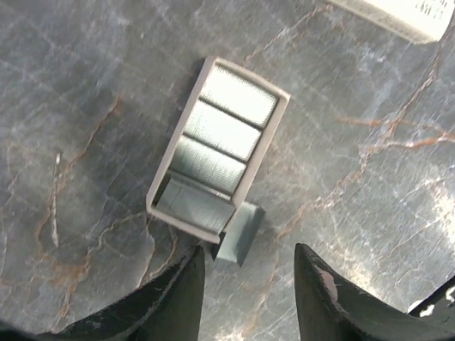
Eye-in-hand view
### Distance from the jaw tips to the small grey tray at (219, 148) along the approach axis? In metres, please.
about 0.021 metres

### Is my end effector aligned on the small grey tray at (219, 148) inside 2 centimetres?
no

